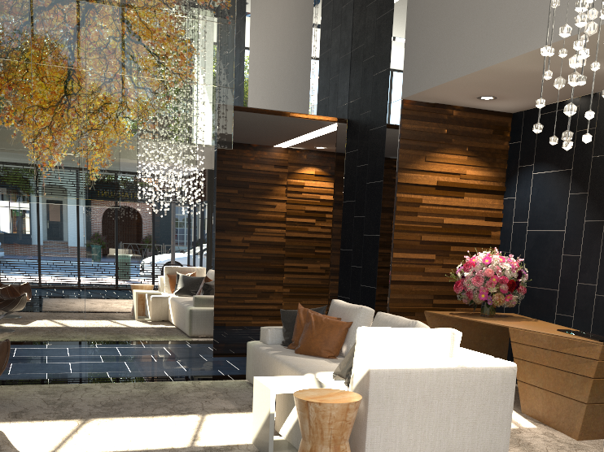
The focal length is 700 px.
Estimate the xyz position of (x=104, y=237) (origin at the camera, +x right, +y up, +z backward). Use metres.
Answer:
(-2.10, -0.14, -7.69)

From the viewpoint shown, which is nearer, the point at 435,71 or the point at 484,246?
the point at 435,71

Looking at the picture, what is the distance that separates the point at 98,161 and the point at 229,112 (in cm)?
134

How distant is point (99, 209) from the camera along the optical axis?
768 cm

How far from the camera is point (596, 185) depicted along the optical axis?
21.1ft

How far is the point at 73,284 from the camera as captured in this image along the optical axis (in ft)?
24.8

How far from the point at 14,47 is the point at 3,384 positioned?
2925 mm

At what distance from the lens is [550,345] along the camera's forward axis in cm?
552

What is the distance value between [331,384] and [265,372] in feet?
4.72

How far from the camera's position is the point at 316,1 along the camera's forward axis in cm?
850

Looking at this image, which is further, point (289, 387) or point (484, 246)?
point (484, 246)

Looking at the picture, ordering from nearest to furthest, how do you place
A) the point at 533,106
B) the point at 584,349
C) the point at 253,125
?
the point at 584,349
the point at 533,106
the point at 253,125

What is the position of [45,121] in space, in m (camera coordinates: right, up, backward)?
(-2.28, 0.89, -6.65)

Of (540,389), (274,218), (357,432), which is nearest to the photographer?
(357,432)

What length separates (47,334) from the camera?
7464mm

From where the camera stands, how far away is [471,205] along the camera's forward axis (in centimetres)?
759

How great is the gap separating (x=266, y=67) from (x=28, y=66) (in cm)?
263

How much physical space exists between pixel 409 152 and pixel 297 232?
173 inches

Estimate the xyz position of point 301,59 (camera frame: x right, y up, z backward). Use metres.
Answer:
(0.00, 1.80, -8.43)

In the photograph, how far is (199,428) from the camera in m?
4.89

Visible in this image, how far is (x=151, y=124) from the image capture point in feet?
22.8

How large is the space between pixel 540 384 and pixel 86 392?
12.6 feet

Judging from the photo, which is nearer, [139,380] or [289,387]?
[289,387]
